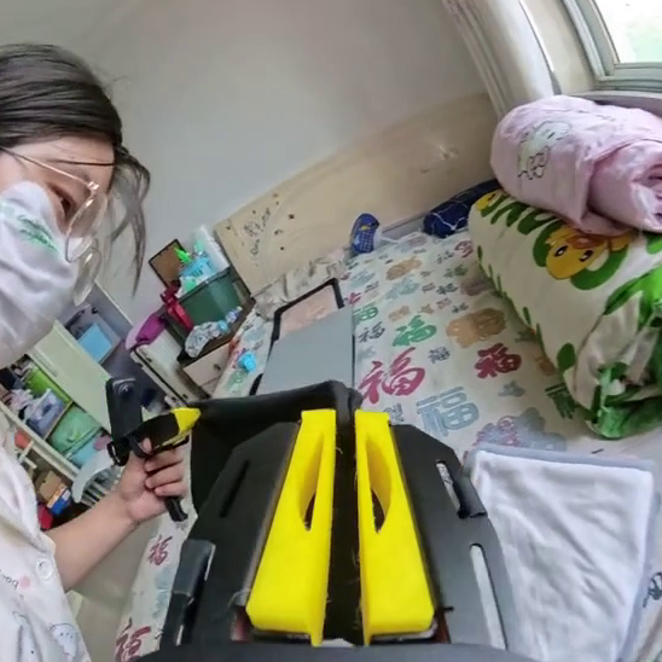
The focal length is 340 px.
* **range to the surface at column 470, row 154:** 89.7 in.
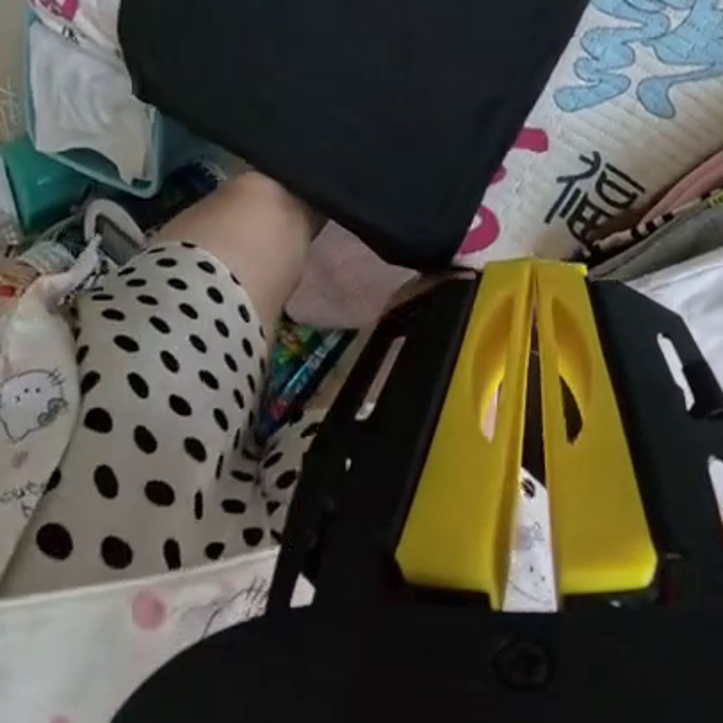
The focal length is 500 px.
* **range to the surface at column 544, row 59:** 16.0 in.
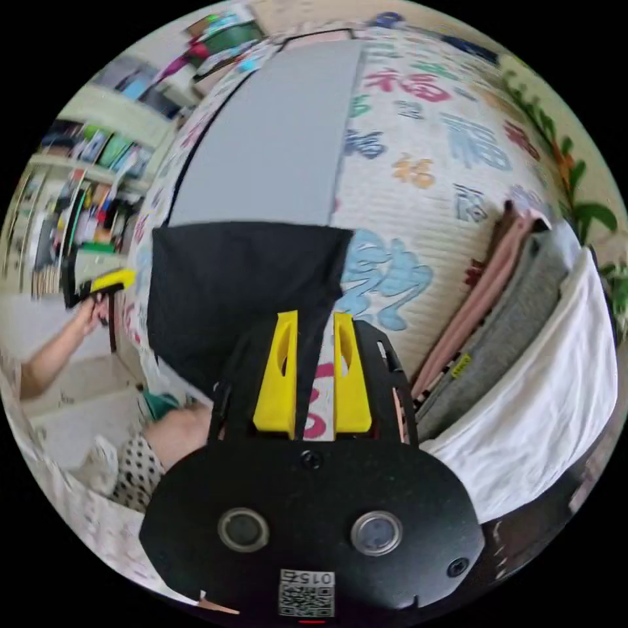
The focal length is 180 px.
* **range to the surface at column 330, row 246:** 11.3 in.
